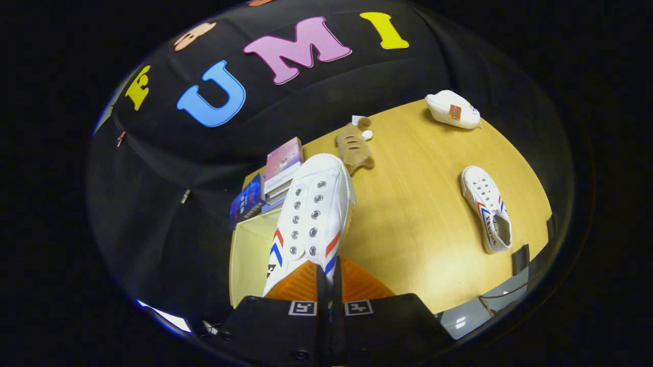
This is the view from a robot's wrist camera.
Please determine how far apart the table @ <418, 219> and the white rounded pouch @ <452, 109> are.
A) 1.321 metres
B) 0.714 metres
C) 0.208 metres
D) 0.386 metres

D

Estimate how far the blue box @ <246, 201> lies from the white canvas sneaker @ <310, 219> in the physical scene.
A) 0.583 metres
B) 0.275 metres
C) 0.130 metres
D) 0.061 metres

A

camera to the blue box @ <246, 201> distance pls
A) 0.305 metres
B) 0.627 metres

B

Checking: how far is the white canvas sneaker @ <310, 219> from my camera right now?
A) 0.033 metres
B) 0.146 metres
C) 0.069 metres
D) 0.307 metres

B

how about the table @ <418, 219>, is it farther than 0.6 metres from the camera
A) Yes
B) No

B

